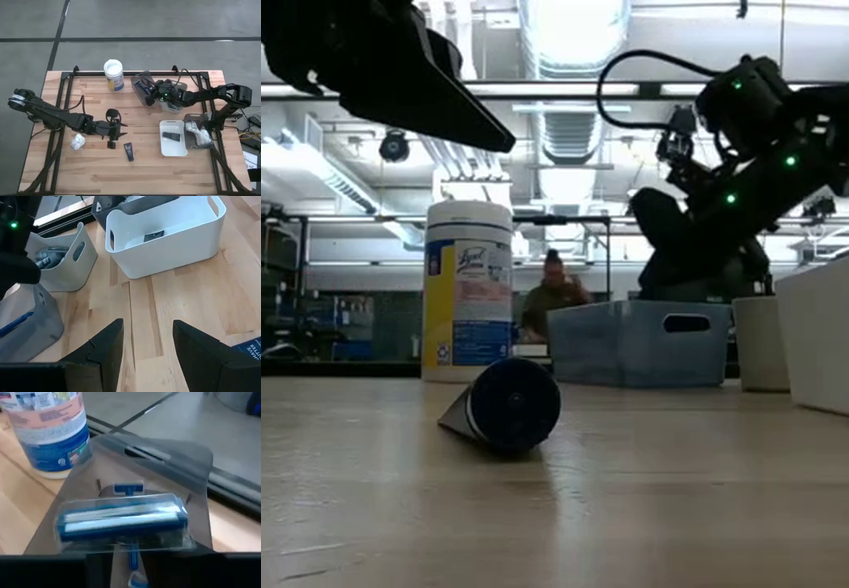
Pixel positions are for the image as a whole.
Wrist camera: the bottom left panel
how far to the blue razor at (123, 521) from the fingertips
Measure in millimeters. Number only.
58

